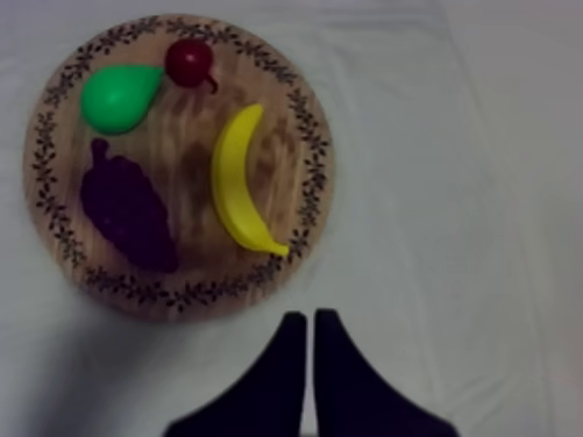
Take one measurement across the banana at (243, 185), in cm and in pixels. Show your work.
Real span ≈ 12.1 cm
Opposite edges: (231, 119), (256, 250)
Apparent span = √((256 - 231)² + (250 - 119)²) = 133 px
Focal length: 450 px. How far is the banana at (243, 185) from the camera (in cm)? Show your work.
Distance from the camera = focal length · real span / apparent span = 450 · 12.1 / 133 = 40.9 cm
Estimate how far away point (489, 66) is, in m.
0.550
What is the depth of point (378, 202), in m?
0.484
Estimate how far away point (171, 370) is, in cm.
37.8
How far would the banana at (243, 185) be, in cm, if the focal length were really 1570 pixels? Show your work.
Distance from the camera = focal length · real span / apparent span = 1570 · 12.1 / 133 = 142.8 cm
